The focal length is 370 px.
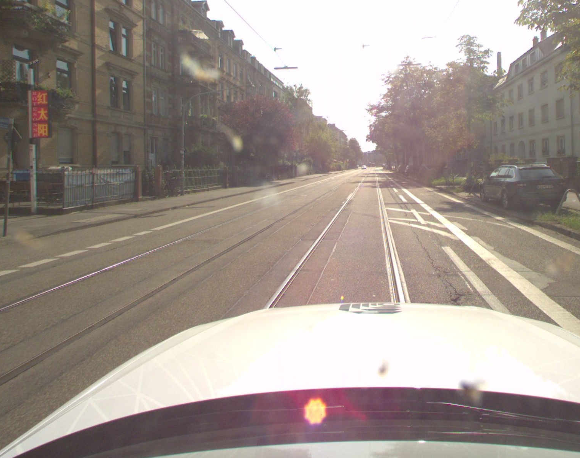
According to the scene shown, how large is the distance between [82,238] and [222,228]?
3.02m

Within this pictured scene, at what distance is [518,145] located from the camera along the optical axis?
34.5m

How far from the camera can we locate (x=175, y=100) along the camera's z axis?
107ft

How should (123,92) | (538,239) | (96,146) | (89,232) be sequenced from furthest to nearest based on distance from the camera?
(123,92), (96,146), (89,232), (538,239)

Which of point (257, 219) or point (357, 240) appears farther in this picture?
point (257, 219)

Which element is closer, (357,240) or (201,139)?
(357,240)

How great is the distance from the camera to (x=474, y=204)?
13.5 metres

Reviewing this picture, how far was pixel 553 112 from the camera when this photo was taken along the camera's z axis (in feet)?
86.9

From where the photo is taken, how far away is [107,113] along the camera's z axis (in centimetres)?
2513

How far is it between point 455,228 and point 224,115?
32911 millimetres

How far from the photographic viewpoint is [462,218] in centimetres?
988

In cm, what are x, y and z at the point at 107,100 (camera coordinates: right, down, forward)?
(-1116, -809, 2507)

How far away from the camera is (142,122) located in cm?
2859

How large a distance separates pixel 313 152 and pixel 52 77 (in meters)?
58.4

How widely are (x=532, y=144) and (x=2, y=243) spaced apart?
122 feet

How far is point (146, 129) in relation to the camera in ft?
96.1

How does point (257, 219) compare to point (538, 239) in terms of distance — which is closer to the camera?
point (538, 239)

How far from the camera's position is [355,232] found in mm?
8653

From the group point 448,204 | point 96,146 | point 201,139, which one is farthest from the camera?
point 201,139

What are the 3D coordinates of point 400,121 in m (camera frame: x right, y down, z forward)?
(13.22, -12.53, 41.62)

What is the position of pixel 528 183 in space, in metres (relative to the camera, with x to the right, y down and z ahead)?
(7.32, -1.29, 10.24)

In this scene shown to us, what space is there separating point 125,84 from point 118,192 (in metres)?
13.4

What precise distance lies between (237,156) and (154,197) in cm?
2876
